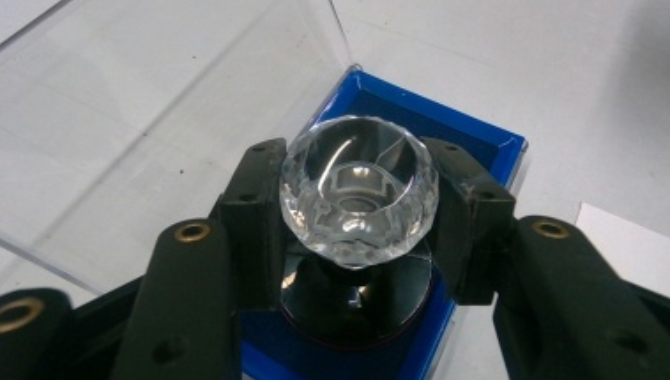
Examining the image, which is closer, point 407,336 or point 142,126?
point 407,336

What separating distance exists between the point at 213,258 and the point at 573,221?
15.6 cm

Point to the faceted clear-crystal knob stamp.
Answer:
(359, 191)

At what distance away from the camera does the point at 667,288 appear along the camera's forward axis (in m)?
0.148

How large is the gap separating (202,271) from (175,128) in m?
0.141

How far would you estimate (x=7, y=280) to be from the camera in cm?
14.9

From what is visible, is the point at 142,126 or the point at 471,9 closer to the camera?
the point at 142,126

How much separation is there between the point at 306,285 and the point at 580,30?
21.7 centimetres

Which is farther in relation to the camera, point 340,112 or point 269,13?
point 269,13

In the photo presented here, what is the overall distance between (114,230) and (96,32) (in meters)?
0.130

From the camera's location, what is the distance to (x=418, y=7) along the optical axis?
0.750 feet

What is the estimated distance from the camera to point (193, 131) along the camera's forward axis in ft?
0.606

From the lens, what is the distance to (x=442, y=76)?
20.2cm

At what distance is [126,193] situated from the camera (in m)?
0.168

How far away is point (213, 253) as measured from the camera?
0.222ft

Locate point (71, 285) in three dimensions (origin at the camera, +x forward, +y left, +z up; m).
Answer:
(0.148, 0.103, -0.037)

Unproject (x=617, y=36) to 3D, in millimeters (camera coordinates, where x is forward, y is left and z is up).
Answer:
(216, -158, 86)

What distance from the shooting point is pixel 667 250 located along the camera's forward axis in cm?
15.6
